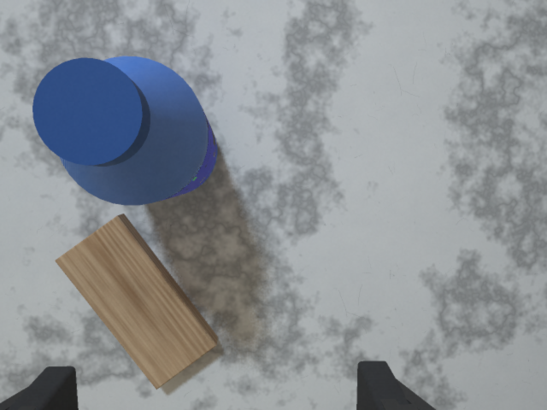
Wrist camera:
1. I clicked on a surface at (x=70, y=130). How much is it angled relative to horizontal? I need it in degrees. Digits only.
0
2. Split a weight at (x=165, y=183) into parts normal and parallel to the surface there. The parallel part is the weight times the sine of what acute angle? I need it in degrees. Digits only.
65
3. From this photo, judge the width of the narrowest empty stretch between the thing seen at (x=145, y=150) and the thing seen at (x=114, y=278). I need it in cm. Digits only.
2.3
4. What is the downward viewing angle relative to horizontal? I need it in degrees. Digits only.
84
